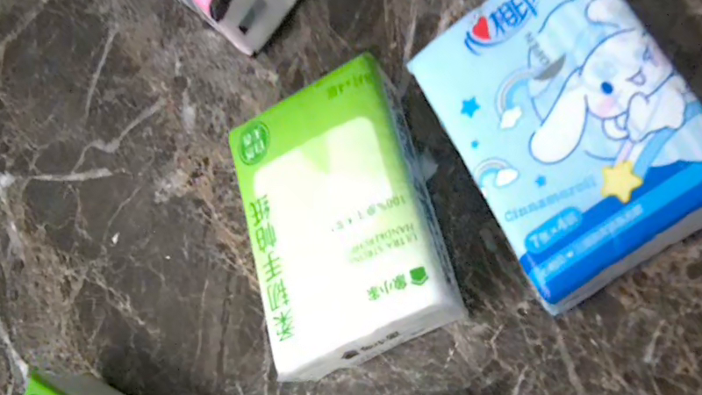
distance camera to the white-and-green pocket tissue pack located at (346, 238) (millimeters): 157
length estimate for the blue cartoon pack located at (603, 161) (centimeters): 7
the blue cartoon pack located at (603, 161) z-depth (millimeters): 137
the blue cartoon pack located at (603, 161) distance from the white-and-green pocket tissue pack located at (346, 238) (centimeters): 7
